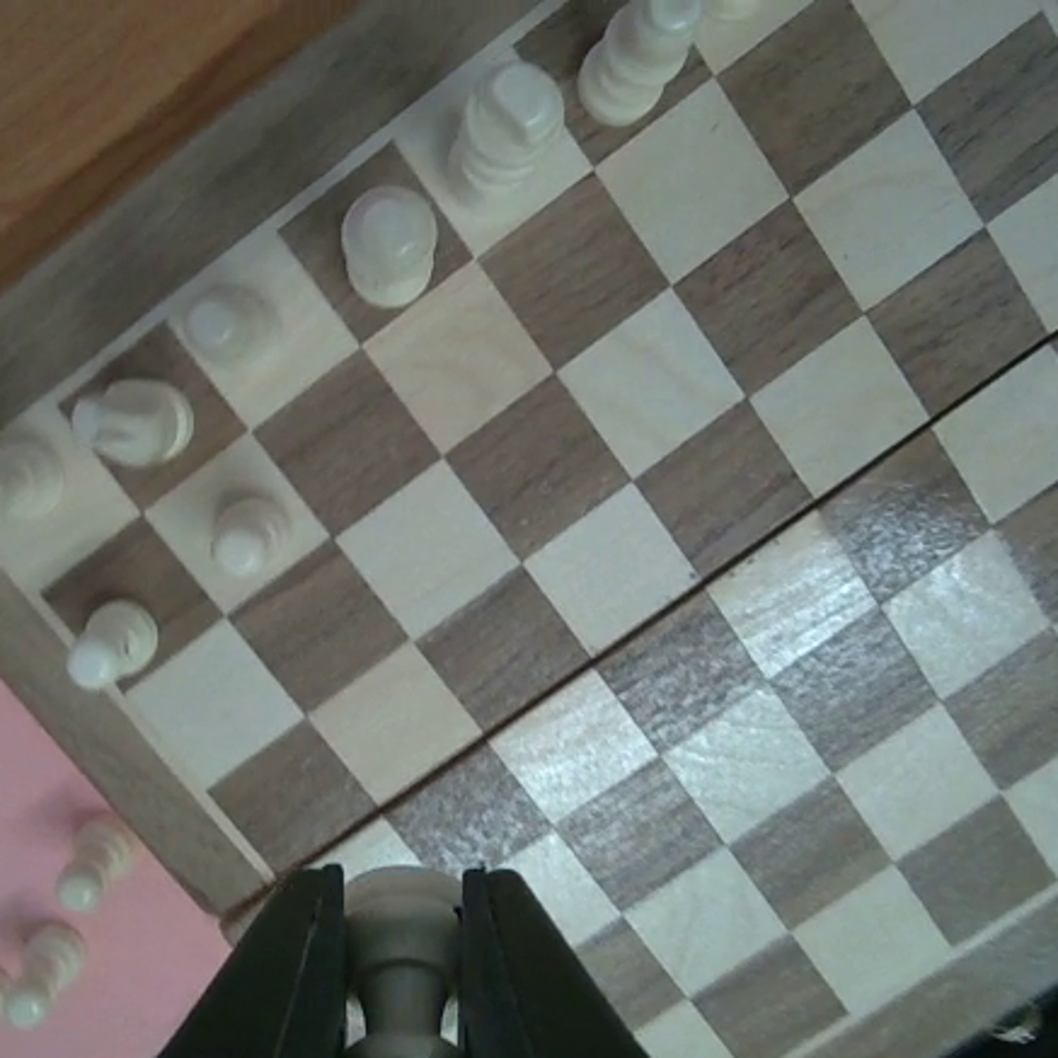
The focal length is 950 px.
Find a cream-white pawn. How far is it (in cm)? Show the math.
Position in the image: (56, 950)
Opposite edges: (18, 1027), (67, 928)
Apparent span = √((67 - 18)² + (1027 - 928)²) = 110 px
Real span ≈ 2.7 cm
Distance = focal length × real span / apparent span = 950 × 2.7 / 110 = 23.3 cm
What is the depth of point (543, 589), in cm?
21.6
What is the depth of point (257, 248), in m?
0.201
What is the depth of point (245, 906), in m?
0.231
